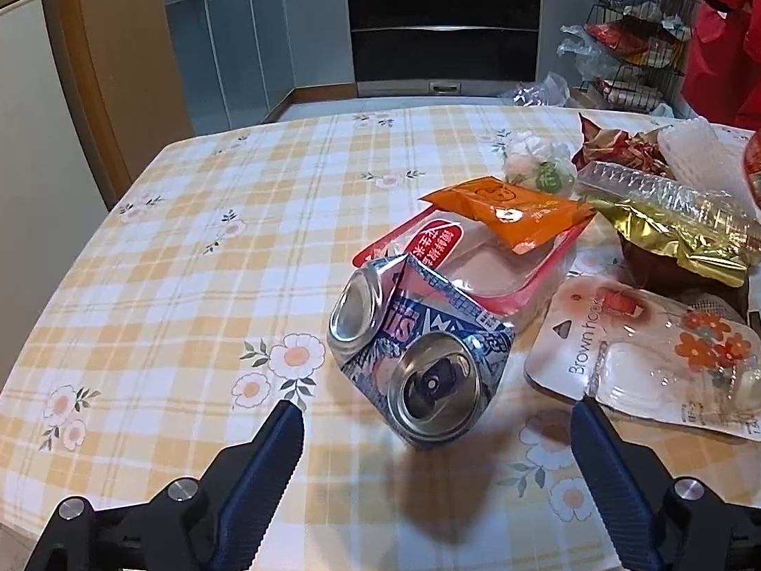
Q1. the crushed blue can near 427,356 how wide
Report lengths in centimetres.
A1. Roughly 7.8 cm.

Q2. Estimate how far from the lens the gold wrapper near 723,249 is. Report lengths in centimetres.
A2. Roughly 20.8 cm.

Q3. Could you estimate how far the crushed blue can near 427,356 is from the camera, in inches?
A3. Roughly 8.1 in.

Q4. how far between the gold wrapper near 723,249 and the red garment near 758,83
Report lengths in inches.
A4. Roughly 28.3 in.

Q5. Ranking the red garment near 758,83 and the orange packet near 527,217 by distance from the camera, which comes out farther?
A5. The red garment.

